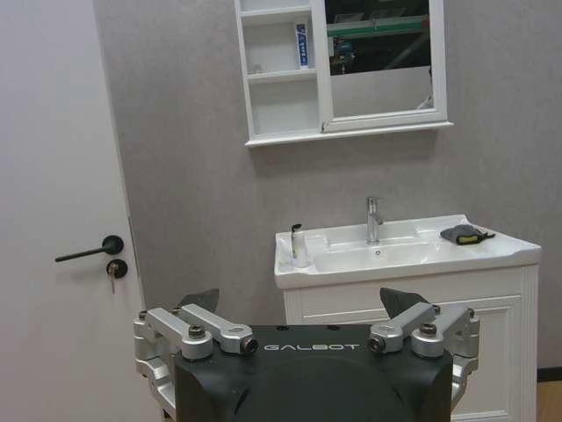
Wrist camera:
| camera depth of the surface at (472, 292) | 101.8 cm |
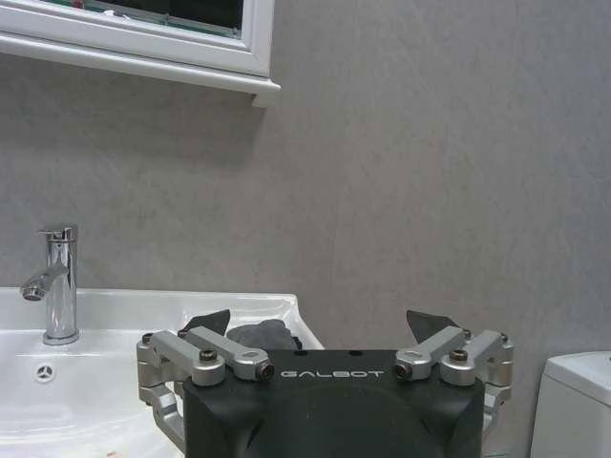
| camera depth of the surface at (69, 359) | 54.9 cm |
